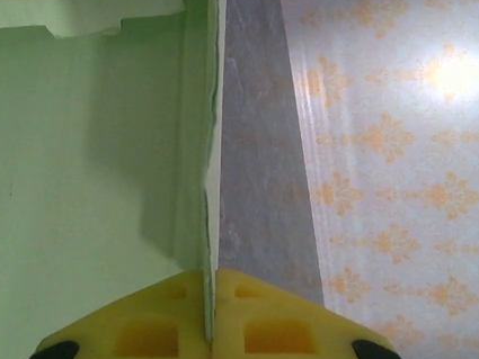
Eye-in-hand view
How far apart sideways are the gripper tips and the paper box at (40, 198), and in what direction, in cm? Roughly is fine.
Estimate: 6 cm to the left.
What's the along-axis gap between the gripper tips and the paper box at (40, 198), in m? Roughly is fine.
Around 0.05 m forward.
